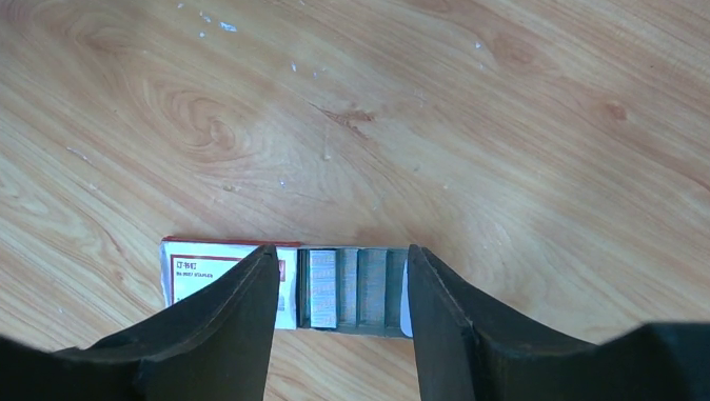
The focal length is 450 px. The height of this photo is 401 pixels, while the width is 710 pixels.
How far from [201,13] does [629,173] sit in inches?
8.10

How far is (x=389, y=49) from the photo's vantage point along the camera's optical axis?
0.667ft

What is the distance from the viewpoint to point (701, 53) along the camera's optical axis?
0.186 metres

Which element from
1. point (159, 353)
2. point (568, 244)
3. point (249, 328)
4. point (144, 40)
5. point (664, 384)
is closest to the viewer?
point (664, 384)

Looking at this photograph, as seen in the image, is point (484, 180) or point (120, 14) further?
point (120, 14)

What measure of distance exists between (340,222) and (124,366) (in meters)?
0.164

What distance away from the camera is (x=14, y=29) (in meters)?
0.230

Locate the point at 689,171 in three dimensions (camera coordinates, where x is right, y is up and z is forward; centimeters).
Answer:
(13.8, 1.2, 18.9)

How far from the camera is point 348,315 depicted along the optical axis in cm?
20.6

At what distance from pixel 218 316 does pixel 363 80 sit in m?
0.144

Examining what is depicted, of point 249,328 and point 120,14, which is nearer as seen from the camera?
point 249,328

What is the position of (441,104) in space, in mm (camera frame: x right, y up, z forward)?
(38, 42, 202)

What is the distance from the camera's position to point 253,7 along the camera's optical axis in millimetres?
211

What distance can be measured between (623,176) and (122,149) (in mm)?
233

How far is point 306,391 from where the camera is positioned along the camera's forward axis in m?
0.218

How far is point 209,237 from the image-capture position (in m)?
0.221

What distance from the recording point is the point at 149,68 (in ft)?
0.723

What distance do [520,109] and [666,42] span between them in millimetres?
62

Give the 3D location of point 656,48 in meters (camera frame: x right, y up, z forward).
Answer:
(0.124, 0.062, 0.188)

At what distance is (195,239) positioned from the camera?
0.221m

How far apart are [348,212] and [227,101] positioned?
7.9cm

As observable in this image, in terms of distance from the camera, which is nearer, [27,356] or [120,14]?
[27,356]

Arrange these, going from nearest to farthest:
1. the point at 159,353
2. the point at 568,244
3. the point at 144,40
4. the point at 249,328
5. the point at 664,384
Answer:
the point at 664,384 < the point at 159,353 < the point at 249,328 < the point at 568,244 < the point at 144,40
